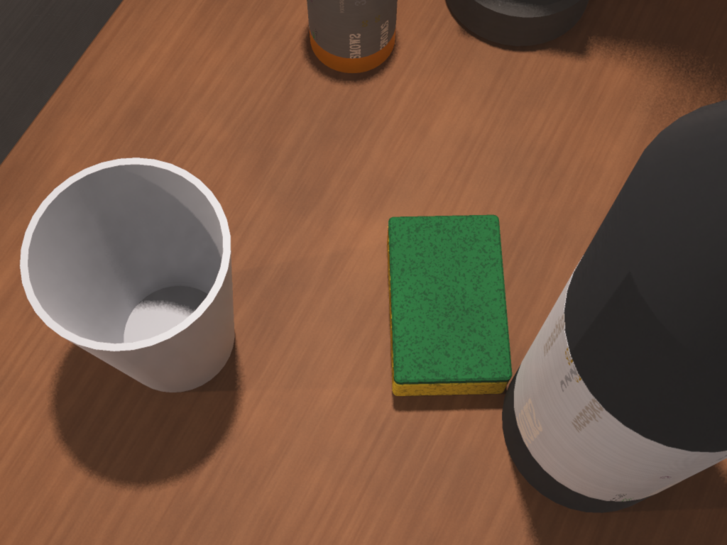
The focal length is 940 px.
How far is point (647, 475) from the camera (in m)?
0.35
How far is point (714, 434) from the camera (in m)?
0.29
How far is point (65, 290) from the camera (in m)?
0.41
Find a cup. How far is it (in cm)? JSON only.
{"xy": [135, 271], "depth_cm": 46.7}
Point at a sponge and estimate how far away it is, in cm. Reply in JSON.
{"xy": [447, 306], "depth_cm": 46.2}
